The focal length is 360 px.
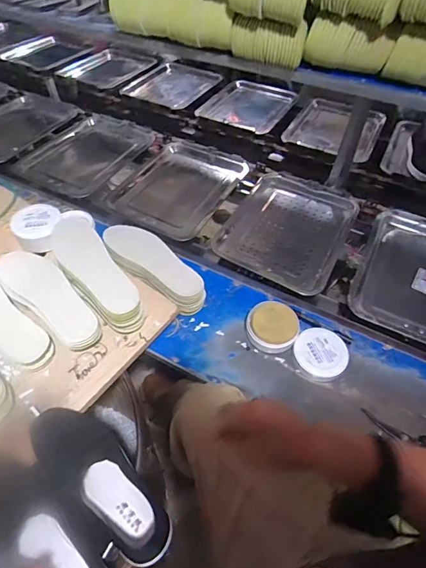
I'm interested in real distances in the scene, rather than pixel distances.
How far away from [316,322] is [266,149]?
68.5cm

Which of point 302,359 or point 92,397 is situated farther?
point 302,359

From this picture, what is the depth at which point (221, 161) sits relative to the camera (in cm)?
104.7

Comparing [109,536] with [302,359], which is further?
[302,359]

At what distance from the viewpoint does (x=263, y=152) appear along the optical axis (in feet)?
3.975

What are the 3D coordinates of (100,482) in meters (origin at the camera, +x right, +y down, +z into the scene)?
(-0.162, 0.286, 0.519)

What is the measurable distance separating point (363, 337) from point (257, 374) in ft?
0.779

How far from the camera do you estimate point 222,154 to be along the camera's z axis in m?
1.041

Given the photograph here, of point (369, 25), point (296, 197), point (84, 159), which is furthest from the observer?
point (84, 159)

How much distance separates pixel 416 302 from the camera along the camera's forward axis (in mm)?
998

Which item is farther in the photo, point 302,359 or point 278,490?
point 302,359

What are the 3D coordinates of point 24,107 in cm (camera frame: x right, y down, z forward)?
(-65.4, -61.3, 126.5)

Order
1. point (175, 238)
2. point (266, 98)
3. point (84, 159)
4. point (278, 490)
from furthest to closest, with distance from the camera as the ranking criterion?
point (266, 98) → point (84, 159) → point (175, 238) → point (278, 490)

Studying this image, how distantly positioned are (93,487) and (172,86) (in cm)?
152.0

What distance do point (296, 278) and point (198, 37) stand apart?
1.658 feet

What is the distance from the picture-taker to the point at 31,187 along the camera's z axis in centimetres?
102.3

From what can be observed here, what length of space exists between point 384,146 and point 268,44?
79.7cm

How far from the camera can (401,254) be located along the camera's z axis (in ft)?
2.950

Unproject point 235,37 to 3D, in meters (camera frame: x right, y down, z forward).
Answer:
(0.041, -0.440, 0.656)

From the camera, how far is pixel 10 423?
567 mm

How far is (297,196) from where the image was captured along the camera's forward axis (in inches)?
39.05

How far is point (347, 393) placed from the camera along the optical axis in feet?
2.193

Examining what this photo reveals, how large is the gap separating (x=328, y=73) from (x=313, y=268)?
376mm
